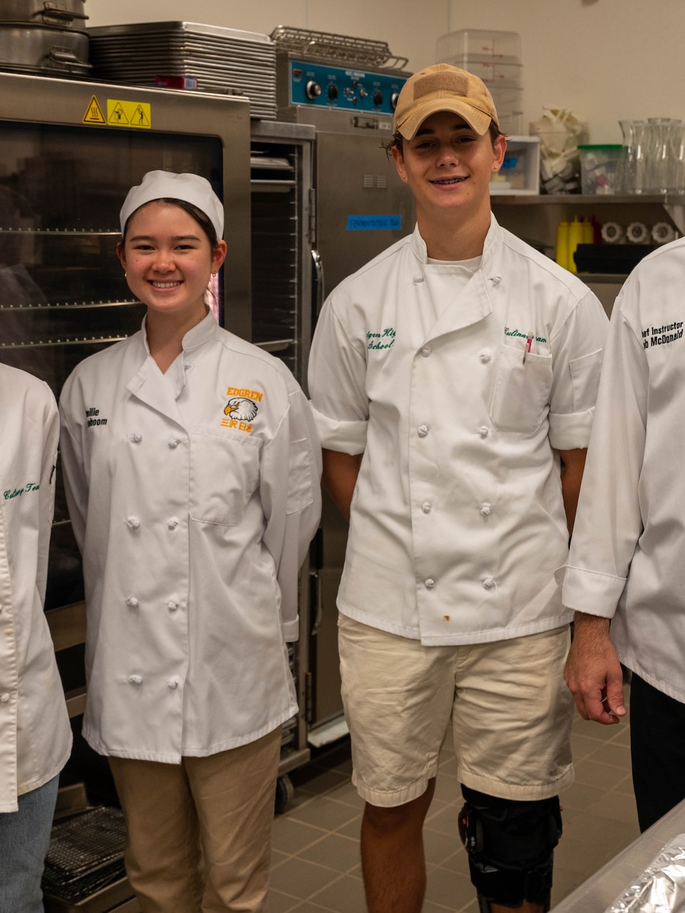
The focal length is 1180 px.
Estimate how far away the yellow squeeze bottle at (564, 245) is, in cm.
483.2
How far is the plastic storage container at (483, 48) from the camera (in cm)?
489.1
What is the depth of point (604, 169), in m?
4.574
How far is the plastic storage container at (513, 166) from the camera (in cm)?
468.0
